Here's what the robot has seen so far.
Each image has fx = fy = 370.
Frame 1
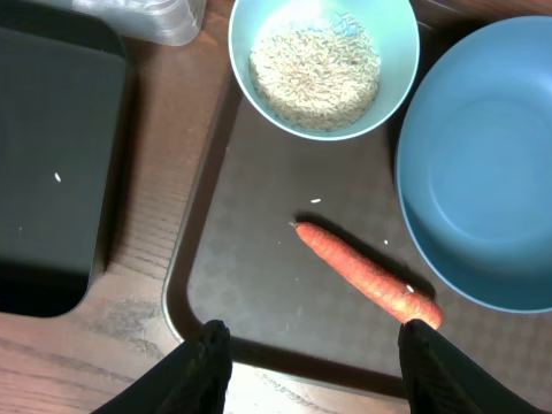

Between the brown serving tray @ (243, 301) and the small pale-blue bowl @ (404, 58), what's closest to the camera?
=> the small pale-blue bowl
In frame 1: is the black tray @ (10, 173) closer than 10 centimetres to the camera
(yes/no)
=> no
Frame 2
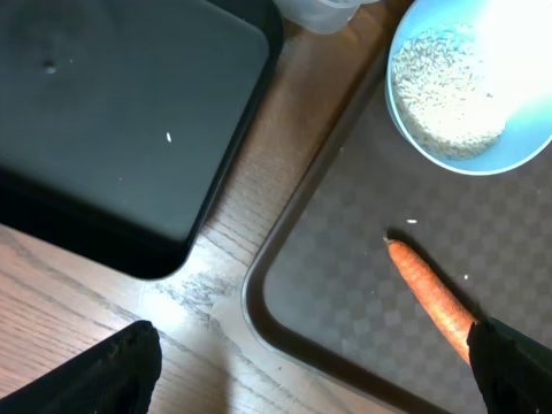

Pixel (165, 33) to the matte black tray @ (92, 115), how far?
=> 7.4 centimetres
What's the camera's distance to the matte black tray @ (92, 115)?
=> 26.4 centimetres
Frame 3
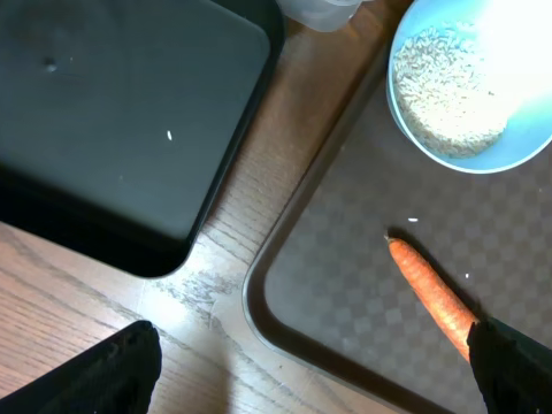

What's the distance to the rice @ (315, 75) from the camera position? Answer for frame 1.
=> 25.8 centimetres
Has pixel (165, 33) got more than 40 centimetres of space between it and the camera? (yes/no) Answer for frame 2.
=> no
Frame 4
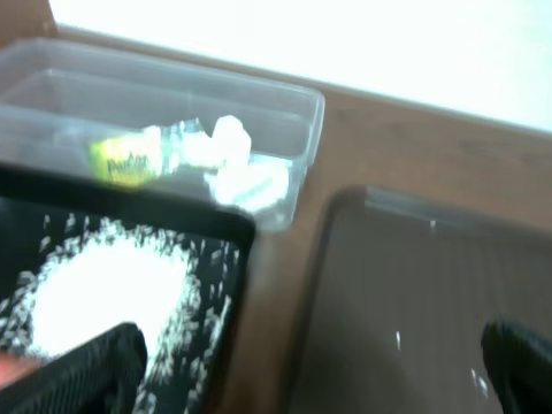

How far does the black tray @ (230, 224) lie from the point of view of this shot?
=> 35.6 centimetres
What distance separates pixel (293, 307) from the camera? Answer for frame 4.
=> 32.0 centimetres
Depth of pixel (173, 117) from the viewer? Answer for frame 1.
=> 27.7 centimetres
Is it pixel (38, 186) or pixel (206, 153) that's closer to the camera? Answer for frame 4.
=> pixel (206, 153)
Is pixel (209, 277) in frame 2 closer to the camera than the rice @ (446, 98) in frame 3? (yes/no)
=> no
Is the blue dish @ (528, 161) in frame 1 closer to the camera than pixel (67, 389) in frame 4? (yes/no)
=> no
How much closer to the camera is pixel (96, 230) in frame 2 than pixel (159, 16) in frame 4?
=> 36.4 centimetres
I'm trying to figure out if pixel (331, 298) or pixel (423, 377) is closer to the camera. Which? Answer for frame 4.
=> pixel (423, 377)
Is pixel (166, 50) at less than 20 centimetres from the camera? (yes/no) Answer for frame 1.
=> no
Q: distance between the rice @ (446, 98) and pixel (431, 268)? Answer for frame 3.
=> 12.1 centimetres
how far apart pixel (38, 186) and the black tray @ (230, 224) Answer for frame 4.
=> 18.7 centimetres
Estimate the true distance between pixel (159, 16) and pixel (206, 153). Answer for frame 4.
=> 43.6 centimetres
